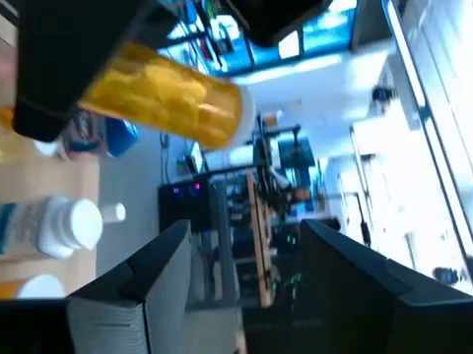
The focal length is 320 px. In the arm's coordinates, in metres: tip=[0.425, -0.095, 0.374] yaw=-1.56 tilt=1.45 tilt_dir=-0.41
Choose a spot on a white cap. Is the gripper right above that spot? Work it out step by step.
White cap: at (42, 286)
Going straight down, the gripper lands: left of the picture
Offset right in the picture ≈ 0.081 m
Offset up in the picture ≈ 0.039 m
Picture right, in the arm's axes = (cos(yaw), sin(yaw)) = (cos(-1.56), sin(-1.56)) = (0.011, -1.000)
Picture up, in the arm's axes = (-sin(yaw), cos(yaw)) = (1.000, 0.011)
Move = offset right * picture right + offset up * picture up = 0.081 * (0.011, -1.000) + 0.039 * (1.000, 0.011) = (0.040, -0.081) m
Goal = tip + move = (0.425, -0.095) + (0.040, -0.081) = (0.465, -0.176) m
Length of the move = sqrt(0.040^2 + (-0.081)^2) = 0.090 m
Lined up (within 0.02 m)? 0.090 >= 0.02, so no
